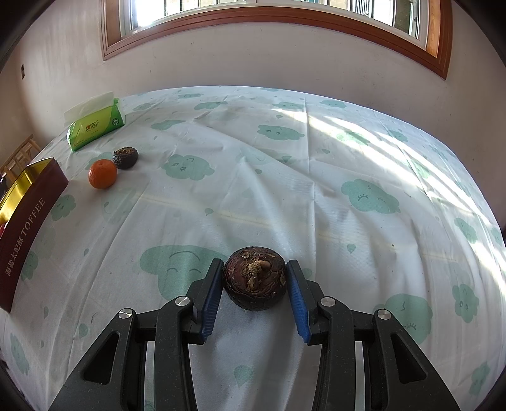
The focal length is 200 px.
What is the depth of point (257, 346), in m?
0.094
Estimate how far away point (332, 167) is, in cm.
20.1
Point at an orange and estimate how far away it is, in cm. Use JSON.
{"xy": [102, 173], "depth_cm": 16.6}
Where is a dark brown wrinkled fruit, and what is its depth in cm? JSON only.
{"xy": [253, 273], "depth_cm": 10.0}
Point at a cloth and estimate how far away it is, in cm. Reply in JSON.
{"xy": [382, 217], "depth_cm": 15.5}
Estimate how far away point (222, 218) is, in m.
0.155
